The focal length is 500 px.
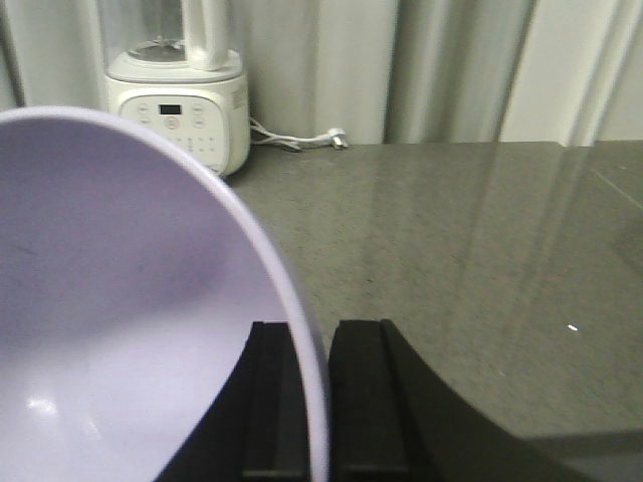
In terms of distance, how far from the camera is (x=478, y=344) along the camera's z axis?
1.691ft

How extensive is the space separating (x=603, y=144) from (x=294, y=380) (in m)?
1.072

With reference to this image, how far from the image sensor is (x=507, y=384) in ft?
1.554

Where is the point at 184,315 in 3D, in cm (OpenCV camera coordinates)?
(-4.0, 2.7, 14.5)

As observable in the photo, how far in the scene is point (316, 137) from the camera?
3.076 ft

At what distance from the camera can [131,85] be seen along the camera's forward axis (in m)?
0.681

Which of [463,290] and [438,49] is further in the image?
[438,49]

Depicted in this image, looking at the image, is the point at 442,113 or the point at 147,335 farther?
the point at 442,113

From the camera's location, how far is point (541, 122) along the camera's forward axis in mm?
972

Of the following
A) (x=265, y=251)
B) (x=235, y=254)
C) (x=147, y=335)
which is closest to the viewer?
(x=265, y=251)

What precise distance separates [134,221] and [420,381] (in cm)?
8.8

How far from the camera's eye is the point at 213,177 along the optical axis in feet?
0.305

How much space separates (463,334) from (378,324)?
0.449 meters

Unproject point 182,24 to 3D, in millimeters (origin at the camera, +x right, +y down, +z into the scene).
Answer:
(-202, -288, 716)

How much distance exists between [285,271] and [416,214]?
662 millimetres

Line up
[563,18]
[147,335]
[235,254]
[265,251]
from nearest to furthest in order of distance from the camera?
[265,251]
[235,254]
[147,335]
[563,18]

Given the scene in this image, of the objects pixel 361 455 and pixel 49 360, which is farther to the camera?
pixel 49 360

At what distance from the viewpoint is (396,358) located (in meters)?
0.092

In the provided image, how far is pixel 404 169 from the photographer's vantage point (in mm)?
870

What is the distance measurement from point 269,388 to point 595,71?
100.8 centimetres

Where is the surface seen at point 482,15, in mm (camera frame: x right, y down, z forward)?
(275, -361, 863)

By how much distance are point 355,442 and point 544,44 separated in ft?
3.167

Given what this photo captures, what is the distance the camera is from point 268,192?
30.54 inches
